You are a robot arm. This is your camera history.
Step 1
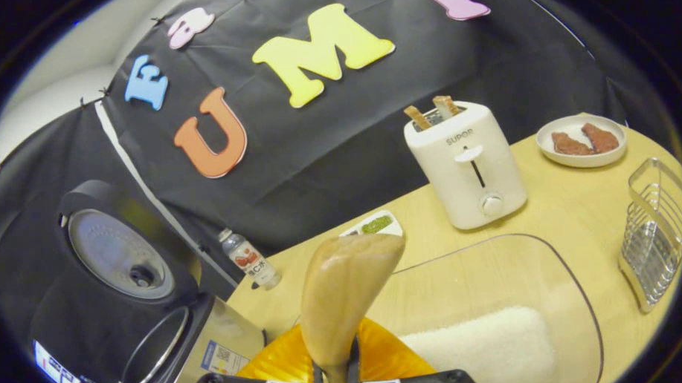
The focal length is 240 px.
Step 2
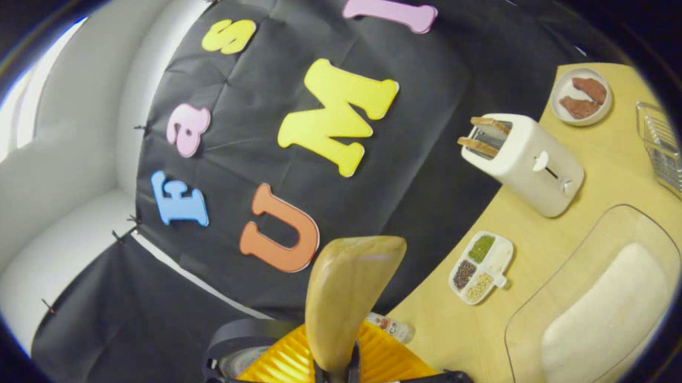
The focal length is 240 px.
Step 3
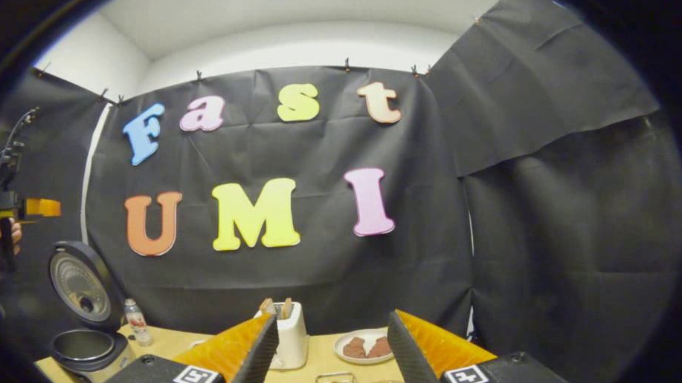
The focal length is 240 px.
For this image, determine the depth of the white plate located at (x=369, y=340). about 23 in
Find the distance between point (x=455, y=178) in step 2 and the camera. about 25 in
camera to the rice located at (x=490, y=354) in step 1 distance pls about 5 in
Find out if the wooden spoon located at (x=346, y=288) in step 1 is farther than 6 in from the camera nope
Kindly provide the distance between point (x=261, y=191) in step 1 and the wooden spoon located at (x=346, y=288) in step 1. about 28 in
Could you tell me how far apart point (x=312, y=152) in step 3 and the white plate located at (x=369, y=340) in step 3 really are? about 34 in
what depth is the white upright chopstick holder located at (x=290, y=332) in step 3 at about 18 in
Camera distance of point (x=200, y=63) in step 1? about 24 in
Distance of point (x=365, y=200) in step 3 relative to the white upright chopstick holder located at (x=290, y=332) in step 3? about 25 in
